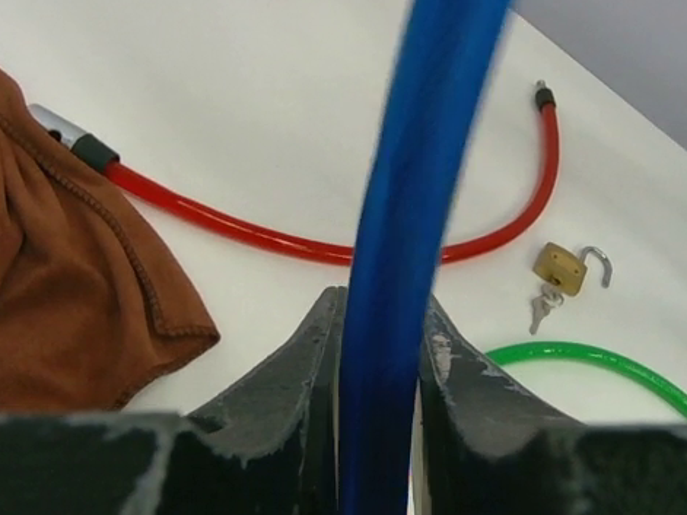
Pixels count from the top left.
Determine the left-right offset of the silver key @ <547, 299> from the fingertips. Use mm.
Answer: 120 mm to the right
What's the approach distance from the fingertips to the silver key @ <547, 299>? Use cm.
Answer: 16.8 cm
